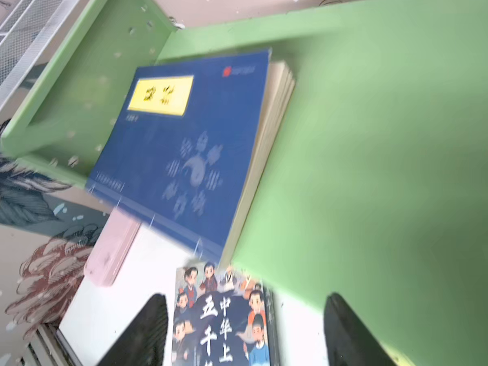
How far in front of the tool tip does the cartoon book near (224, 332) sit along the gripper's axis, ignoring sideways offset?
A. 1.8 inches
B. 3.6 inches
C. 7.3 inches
C
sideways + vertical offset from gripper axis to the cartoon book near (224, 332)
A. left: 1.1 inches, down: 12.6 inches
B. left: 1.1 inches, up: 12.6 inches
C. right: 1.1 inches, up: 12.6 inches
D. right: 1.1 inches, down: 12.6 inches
A
